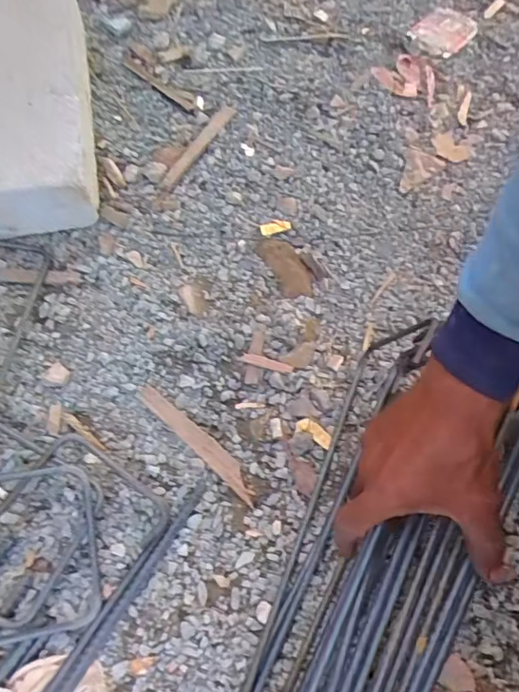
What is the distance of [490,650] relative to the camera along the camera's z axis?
0.46m

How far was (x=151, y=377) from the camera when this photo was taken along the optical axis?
1.799ft

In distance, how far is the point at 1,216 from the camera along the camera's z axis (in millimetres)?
598

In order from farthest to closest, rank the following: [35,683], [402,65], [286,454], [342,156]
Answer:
[402,65], [342,156], [286,454], [35,683]

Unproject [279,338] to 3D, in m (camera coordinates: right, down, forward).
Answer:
(0.022, -0.008, 0.569)

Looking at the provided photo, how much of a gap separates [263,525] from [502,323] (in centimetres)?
28.6

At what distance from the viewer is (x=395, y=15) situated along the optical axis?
2.745 feet

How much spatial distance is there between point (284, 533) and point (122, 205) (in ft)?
1.36

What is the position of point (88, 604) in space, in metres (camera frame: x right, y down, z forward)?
(-0.143, 0.216, 0.448)

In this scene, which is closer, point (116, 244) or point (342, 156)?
point (116, 244)

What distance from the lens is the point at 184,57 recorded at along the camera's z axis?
30.44 inches

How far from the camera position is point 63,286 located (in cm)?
58.9

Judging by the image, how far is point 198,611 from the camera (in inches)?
17.96

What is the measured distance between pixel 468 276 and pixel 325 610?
1.027 ft

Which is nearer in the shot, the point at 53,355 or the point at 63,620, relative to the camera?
the point at 63,620

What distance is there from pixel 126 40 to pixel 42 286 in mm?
431

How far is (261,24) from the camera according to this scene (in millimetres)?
809

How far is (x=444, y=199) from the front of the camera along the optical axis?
0.67 m

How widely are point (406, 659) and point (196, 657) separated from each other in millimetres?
187

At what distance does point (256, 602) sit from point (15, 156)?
0.50 m

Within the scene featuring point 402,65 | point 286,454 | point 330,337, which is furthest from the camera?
point 402,65

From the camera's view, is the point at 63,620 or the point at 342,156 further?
the point at 342,156

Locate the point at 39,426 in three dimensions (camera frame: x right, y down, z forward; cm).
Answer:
(-21.2, 7.7, 51.4)
